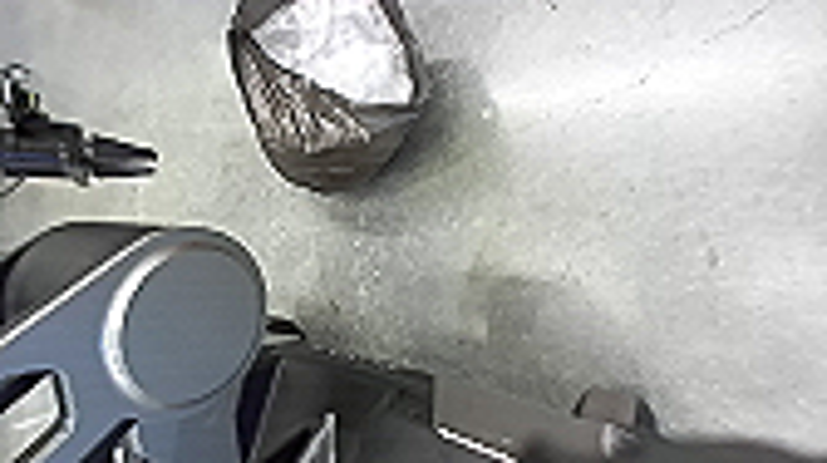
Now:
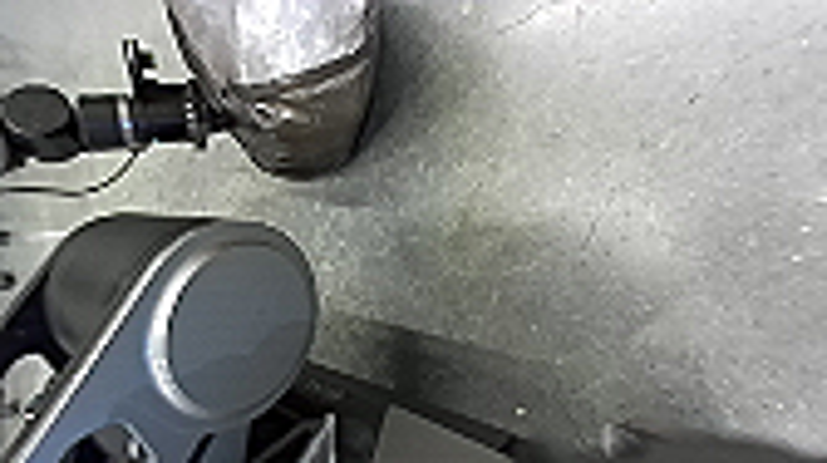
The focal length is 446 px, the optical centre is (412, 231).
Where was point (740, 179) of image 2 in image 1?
[658, 240]
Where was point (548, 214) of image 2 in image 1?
[539, 255]
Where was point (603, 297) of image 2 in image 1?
[573, 314]
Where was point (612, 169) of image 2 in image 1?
[581, 229]
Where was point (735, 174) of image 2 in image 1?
[655, 237]
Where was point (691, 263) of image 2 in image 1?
[632, 294]
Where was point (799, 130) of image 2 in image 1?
[690, 213]
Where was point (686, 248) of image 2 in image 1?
[626, 282]
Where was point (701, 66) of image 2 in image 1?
[638, 170]
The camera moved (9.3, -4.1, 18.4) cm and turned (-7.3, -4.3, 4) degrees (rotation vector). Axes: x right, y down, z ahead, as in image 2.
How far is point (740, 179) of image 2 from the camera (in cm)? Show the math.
In image 1: (658, 240)
Lens distortion: small
Without the rotation = (658, 240) rotated by (7.3, 4.3, -4) degrees = (704, 163)
Disparity in x = 704 - 740 = -36 px
Pixels from centre = 704 - 412 = 292 px
Depth = (focal length * move right - pixels from centre * move ahead) / disparity = (446 * 9.3 - 292 * 18.4) / (-36) = (4147.8 - 5372.8) / (-36) = -1225 / (-36) = 34.0 cm
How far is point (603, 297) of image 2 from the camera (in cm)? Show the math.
In image 1: (573, 314)
Lens distortion: small
Without the rotation = (573, 314) rotated by (7.3, 4.3, -4) degrees = (613, 245)
Disparity in y = 245 - 297 = -52 px
Pixels from centre = 245 - 231 = 14 px
Depth = (focal length * move down - pixels from centre * move ahead) / disparity = (446 * (-4.1) - 14 * 18.4) / (-52) = (-1828.6 - 257.6) / (-52) = -2086.2 / (-52) = 40.1 cm
